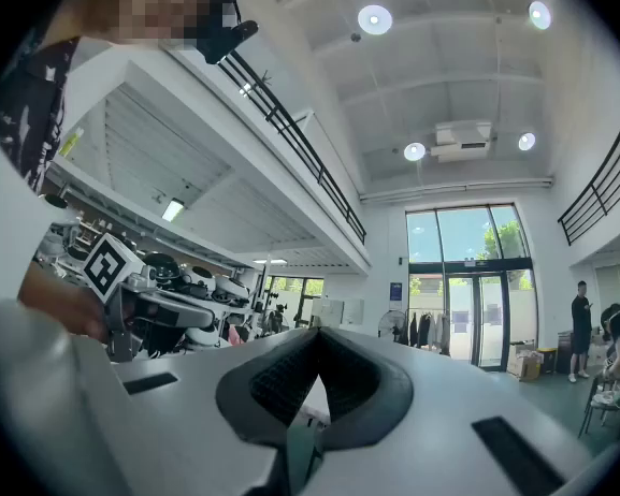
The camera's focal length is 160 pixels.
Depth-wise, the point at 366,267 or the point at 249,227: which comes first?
The point at 249,227

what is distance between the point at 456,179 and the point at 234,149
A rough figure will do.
~5.3 meters

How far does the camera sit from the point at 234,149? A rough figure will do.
~1.2 meters

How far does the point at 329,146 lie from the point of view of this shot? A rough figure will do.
~3.4 meters

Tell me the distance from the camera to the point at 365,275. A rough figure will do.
~4.2 meters

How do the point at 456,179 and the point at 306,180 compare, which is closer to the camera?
The point at 306,180

